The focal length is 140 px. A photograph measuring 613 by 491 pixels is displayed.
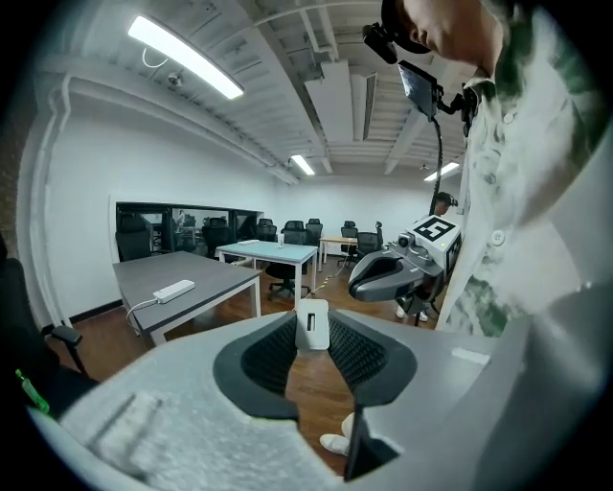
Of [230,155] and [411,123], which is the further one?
[230,155]

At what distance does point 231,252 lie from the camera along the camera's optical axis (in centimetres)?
152.6

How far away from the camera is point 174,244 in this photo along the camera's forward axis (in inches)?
71.77

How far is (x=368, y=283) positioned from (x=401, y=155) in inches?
125.54

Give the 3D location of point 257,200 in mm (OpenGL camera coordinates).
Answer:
(-1252, 1037, -3422)

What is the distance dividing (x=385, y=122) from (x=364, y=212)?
2.18 metres

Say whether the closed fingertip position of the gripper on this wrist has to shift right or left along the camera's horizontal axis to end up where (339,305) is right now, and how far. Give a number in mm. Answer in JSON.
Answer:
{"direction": "right", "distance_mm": 400}

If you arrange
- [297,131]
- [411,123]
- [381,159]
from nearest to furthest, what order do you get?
[411,123] < [297,131] < [381,159]

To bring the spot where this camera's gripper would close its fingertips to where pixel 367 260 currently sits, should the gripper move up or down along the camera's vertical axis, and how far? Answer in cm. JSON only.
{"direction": "up", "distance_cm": 2.5}

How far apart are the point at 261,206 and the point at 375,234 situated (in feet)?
9.20

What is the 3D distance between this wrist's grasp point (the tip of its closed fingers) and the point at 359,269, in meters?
0.12

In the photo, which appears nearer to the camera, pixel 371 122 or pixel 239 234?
pixel 371 122

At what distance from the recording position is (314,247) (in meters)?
1.87

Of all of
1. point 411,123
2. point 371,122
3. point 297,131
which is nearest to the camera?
point 411,123

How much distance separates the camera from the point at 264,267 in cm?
292.7

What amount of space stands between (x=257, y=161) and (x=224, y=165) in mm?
628

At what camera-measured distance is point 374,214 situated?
137.91 inches

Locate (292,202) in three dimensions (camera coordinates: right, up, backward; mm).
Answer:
(-431, 1155, -4104)

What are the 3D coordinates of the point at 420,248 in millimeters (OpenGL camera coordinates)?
(172, -10, -188)

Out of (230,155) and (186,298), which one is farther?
(230,155)

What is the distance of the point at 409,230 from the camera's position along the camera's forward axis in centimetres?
21.3

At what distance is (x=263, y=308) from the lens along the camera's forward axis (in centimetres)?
160.9

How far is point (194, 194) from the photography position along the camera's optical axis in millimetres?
1887

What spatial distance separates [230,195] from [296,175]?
6.876 ft

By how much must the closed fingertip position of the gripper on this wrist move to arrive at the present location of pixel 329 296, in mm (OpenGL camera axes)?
(306, -707, -1829)

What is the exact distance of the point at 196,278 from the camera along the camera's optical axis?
28.55 inches

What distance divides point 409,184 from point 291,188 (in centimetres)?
324.5
